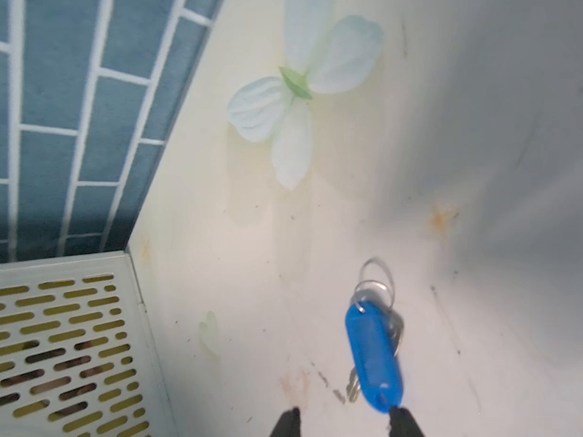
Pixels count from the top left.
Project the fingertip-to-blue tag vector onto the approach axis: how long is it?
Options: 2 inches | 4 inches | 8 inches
2 inches
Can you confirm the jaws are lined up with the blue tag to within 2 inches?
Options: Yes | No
Yes
